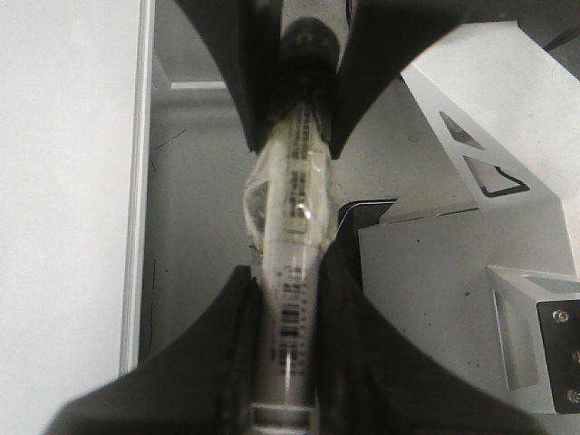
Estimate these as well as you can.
### Point x=490, y=54 vs point x=413, y=21: is the first one nearer the camera? Answer in JSON.
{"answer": false}

### Point x=259, y=197 vs point x=163, y=135: is the first one nearer the camera? Answer in JSON.
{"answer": true}

### Point x=294, y=396 vs point x=39, y=217: is the first one nearer the camera? Answer in JSON.
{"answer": true}

### How far apart, point to point, are point x=413, y=21 and point x=39, y=217 in mm? Roughly is fine. Answer in JSON.
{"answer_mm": 318}

### Work out how far point x=96, y=162 is from the camera's viewpoint. Measure in mm. Roughly is fine. Answer in JSON.
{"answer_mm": 374}

